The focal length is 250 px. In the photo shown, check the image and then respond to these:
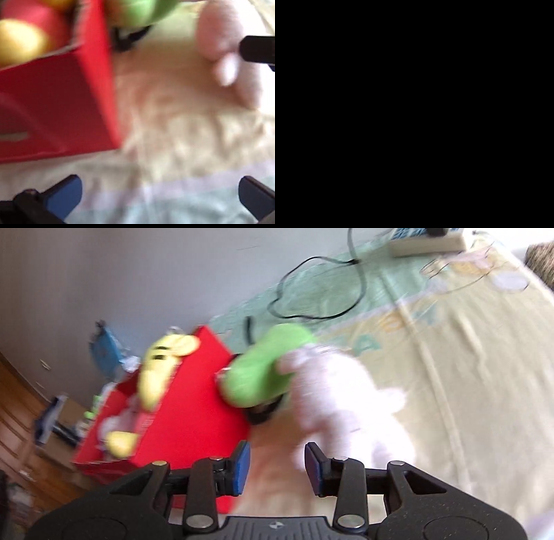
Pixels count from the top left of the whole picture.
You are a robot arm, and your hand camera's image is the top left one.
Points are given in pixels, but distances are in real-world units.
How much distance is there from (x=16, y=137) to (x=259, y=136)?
0.218 meters

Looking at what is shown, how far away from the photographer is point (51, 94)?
0.143 m

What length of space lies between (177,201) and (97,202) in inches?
2.72

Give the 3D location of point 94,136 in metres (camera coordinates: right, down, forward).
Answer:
(-0.035, 0.020, 0.199)

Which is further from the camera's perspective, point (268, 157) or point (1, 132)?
point (268, 157)

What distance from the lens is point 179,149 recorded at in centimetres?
22.2

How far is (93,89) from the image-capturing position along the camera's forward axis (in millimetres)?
146

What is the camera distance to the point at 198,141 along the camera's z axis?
0.733 ft

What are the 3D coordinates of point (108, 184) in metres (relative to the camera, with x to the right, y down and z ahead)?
(-0.026, 0.063, 0.211)

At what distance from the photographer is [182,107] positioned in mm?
244

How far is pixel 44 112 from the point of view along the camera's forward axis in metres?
0.158

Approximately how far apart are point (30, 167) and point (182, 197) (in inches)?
5.79

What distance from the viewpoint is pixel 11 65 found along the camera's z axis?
0.390 feet

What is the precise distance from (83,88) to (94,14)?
2.64 inches

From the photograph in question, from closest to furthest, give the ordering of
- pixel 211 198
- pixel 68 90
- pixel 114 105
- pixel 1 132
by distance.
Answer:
pixel 68 90, pixel 1 132, pixel 211 198, pixel 114 105

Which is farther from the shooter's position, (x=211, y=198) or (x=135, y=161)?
(x=135, y=161)

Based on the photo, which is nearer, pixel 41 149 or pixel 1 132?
pixel 1 132

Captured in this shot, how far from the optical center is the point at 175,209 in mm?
195

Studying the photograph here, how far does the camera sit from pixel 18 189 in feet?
0.703

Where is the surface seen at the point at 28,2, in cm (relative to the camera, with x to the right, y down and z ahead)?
(-7.9, -7.8, 15.3)

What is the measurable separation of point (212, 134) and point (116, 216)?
0.379ft

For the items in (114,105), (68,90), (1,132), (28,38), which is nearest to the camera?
(28,38)

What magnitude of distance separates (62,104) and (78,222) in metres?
0.109
